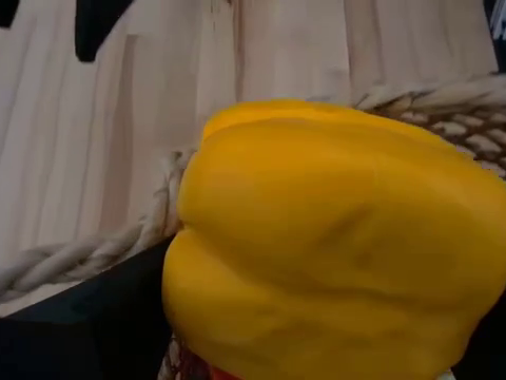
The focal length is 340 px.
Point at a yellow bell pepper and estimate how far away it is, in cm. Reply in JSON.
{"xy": [339, 249], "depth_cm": 6.4}
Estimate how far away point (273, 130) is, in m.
0.069
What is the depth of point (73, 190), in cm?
36.2
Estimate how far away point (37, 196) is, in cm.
35.8
